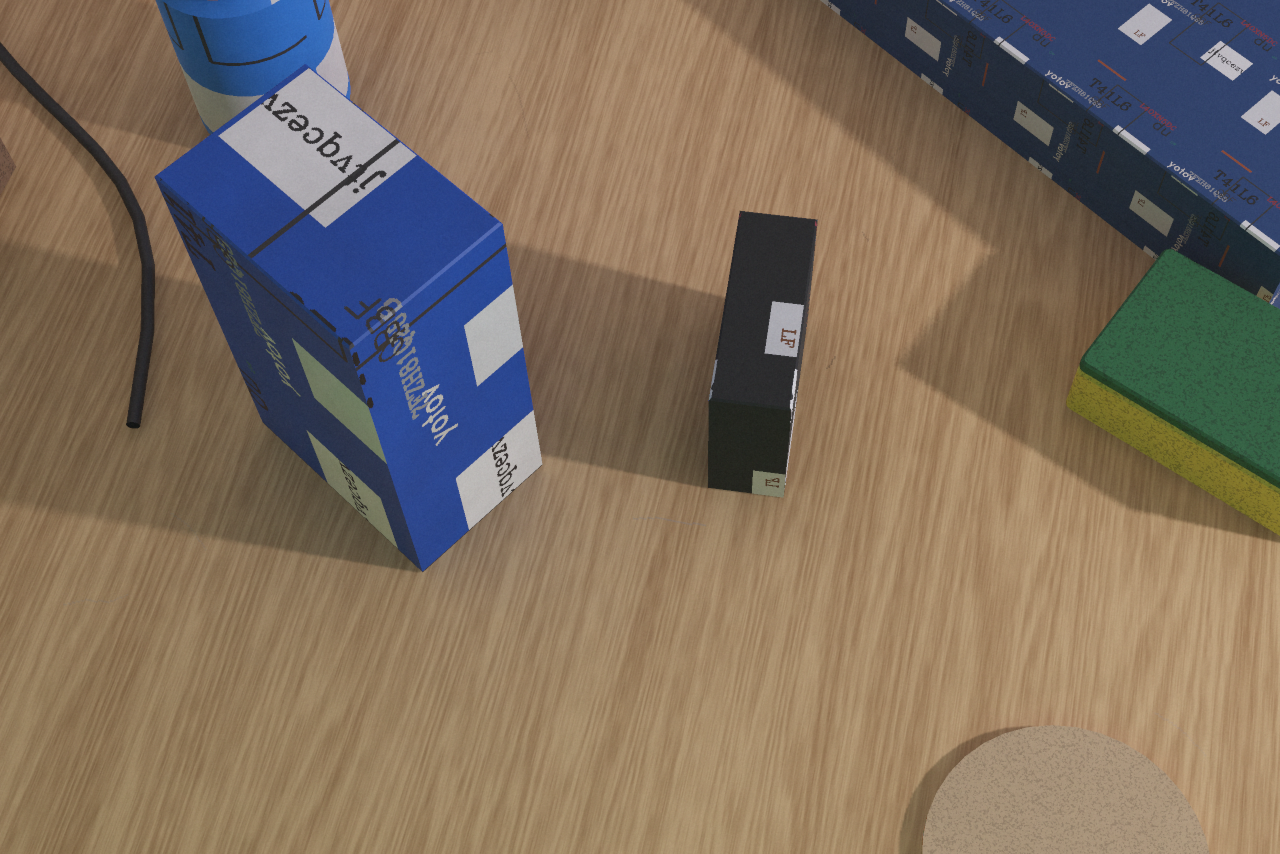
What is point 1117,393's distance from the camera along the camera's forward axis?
653 millimetres

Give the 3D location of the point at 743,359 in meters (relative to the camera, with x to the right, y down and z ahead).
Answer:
(0.036, -0.024, 0.617)

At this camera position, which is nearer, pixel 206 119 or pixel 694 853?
pixel 694 853

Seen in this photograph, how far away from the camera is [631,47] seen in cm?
77.6

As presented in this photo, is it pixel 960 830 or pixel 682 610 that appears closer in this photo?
pixel 960 830

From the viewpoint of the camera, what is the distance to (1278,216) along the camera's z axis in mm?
660

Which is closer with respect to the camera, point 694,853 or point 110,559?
point 694,853

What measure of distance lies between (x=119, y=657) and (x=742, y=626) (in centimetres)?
22.7

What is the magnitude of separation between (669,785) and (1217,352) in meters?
0.26

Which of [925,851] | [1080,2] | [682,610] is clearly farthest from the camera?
[1080,2]

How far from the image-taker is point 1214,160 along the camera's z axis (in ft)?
2.21

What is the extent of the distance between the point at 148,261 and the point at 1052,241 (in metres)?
0.37

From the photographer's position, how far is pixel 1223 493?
65.4cm

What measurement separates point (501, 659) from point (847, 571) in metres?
0.13

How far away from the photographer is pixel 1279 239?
25.78 inches

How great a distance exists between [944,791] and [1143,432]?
0.518ft

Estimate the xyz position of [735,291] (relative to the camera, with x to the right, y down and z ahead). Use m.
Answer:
(0.034, -0.048, 0.631)

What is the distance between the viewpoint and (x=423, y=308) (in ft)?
1.75

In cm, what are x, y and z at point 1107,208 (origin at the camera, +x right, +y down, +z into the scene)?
(19.0, -8.9, 71.6)

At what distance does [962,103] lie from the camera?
0.75 metres

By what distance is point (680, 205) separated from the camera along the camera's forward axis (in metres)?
0.73

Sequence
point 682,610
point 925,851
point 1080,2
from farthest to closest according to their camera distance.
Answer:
point 1080,2 > point 682,610 > point 925,851

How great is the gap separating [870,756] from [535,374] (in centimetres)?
19.9
